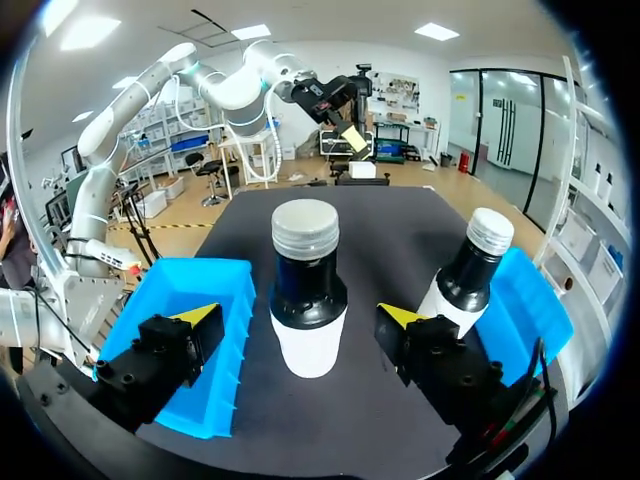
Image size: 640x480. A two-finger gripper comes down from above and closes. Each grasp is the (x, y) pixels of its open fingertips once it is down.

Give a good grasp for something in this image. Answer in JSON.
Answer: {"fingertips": [[258, 264], [353, 260]]}

